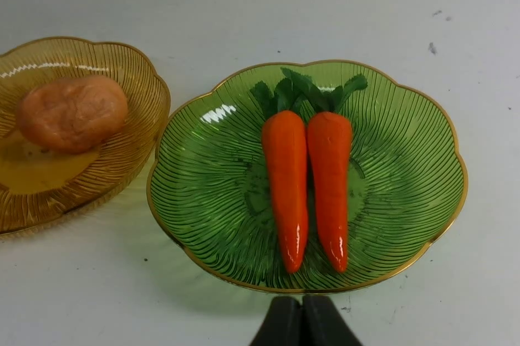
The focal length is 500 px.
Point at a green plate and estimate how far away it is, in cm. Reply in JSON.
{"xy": [408, 179], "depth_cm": 42.8}
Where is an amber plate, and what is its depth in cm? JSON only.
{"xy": [1, 187], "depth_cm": 45.0}
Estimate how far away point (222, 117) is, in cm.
47.2
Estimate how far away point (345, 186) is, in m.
0.404
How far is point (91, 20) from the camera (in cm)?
63.1
